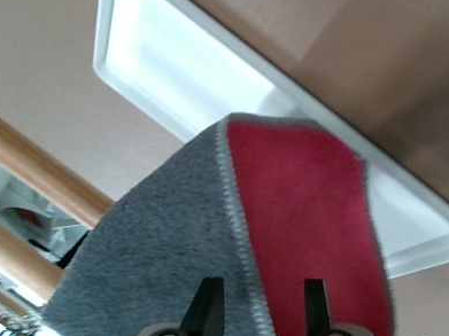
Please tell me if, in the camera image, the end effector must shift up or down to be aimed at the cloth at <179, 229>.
Up.

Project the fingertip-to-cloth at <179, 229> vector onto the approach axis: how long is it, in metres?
About 0.013 m.

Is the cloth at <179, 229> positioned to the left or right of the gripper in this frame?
Left.

